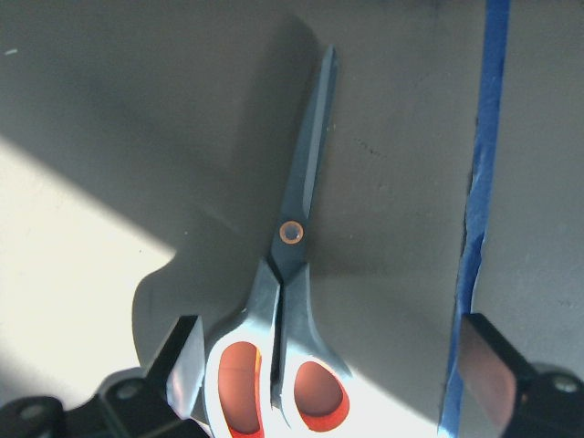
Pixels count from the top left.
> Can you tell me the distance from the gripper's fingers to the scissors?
5.6 centimeters
